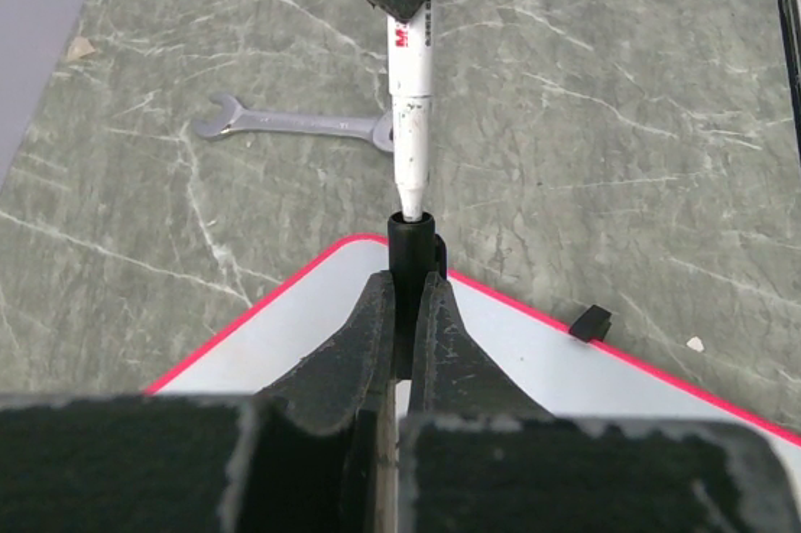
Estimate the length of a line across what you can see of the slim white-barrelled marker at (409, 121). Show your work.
Actual size ~ 4.3 cm
Edge pixels: (409, 20), (409, 221)
Size in pixels = 221 - 20 = 201 px
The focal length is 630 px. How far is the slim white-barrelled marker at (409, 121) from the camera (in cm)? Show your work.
Depth = focal length * actual size / size in pixels = 630 * 4.3 / 201 = 13.5 cm
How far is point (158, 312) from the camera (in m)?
0.499
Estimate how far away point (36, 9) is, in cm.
65.1
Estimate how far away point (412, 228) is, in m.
0.141
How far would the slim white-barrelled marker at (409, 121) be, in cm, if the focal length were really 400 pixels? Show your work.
Depth = focal length * actual size / size in pixels = 400 * 4.3 / 201 = 8.6 cm
